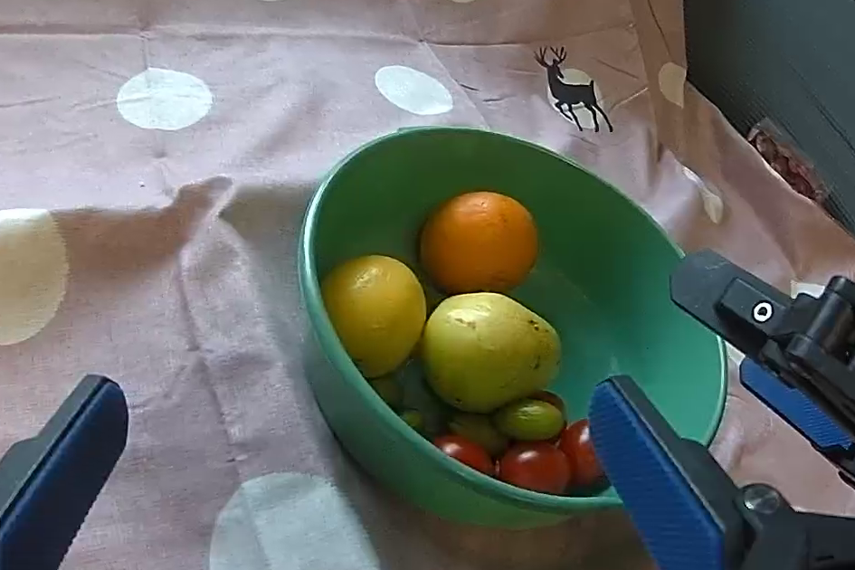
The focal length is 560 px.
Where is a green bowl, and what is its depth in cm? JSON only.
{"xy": [601, 274], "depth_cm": 29.8}
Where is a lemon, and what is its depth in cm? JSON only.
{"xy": [375, 303], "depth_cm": 23.2}
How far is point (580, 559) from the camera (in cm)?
20.3
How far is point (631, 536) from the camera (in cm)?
21.6
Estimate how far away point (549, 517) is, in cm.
16.4
